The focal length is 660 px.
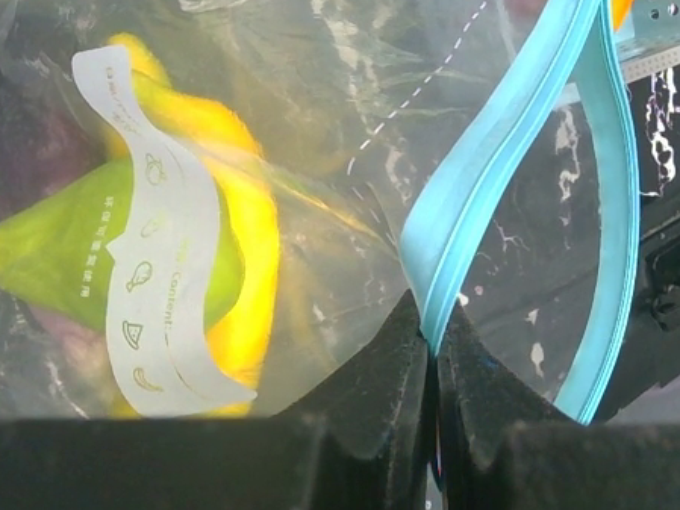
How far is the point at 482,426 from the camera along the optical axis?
74 mm

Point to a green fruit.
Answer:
[68,258]

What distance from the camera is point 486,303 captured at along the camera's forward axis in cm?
43.8

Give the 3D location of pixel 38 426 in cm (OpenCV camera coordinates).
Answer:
(-1.5, 0.9, 3.7)

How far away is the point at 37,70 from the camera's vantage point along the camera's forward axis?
0.916 feet

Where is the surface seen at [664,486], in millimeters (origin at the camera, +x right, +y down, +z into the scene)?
(15, 11, 30)

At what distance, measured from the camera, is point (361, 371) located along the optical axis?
96 mm

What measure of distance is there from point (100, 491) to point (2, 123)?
0.991 feet

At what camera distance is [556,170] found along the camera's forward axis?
0.456m

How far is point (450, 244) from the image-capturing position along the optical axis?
0.108m

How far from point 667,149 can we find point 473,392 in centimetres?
50.0

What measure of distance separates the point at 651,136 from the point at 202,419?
0.536 m

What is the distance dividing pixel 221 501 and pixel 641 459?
0.020 m

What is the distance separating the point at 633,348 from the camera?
505 mm

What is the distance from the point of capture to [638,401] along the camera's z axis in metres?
0.518
